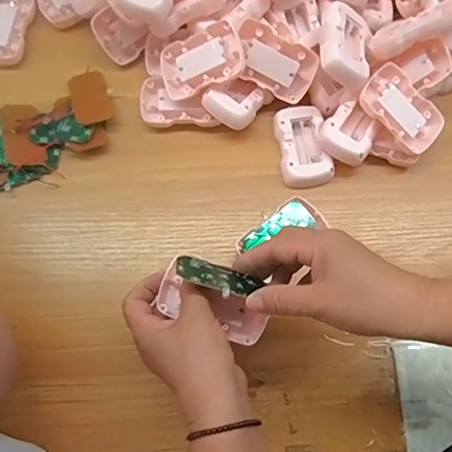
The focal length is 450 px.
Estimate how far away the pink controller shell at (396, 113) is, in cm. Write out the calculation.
Opposite edges: (370, 78), (434, 142)
Real size ≈ 9.4 cm
Size in the image = √((434 − 370)² + (142 − 78)²) = 91 px
Distance = focal length × real size / size in the image = 450 × 9.4 / 91 = 46.5 cm
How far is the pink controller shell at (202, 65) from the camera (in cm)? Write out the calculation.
Opposite edges: (162, 77), (241, 43)
Real size ≈ 8.9 cm
Size in the image = √((241 − 162)² + (77 − 43)²) = 86 px
Distance = focal length × real size / size in the image = 450 × 8.9 / 86 = 46.6 cm
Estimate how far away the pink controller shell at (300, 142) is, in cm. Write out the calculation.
Opposite edges: (296, 106), (311, 187)
Real size ≈ 8.7 cm
Size in the image = √((311 − 296)² + (187 − 106)²) = 82 px
Distance = focal length × real size / size in the image = 450 × 8.7 / 82 = 47.7 cm
